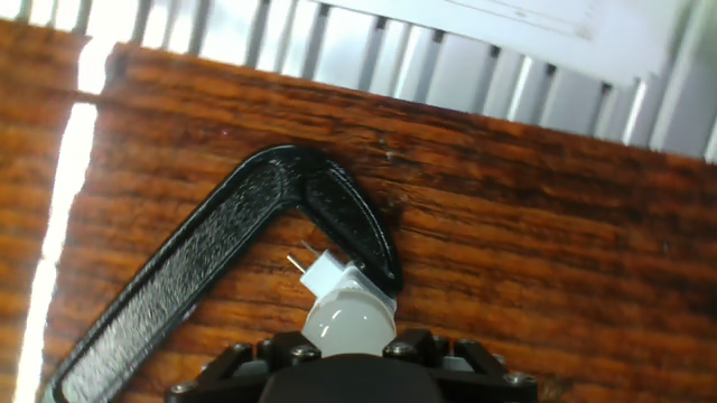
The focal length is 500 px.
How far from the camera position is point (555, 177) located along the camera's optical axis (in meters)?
0.349

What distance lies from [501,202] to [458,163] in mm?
40

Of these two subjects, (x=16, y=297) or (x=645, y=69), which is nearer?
(x=645, y=69)

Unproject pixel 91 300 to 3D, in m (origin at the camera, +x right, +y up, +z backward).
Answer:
(-0.196, -0.075, -0.368)

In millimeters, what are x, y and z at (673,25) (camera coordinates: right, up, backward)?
(207, 114, -337)

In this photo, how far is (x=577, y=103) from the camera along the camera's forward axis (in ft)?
1.130

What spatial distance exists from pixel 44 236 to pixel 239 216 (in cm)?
14.5

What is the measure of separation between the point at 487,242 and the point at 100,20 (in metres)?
0.308

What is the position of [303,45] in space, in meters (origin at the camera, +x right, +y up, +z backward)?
(-0.040, 0.103, -0.345)

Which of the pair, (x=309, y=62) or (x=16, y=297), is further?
(x=16, y=297)

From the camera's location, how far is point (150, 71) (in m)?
0.350

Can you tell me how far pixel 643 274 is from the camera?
13.97 inches

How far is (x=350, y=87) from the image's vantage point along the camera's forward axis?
1.141 feet

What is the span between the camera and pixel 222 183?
0.346 metres

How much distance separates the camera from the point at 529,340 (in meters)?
0.362

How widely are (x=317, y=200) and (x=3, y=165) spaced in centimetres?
22.6

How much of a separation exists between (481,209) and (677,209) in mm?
133

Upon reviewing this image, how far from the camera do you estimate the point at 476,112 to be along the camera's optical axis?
0.348 meters

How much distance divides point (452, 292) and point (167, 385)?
219 mm

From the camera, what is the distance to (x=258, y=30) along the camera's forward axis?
345mm
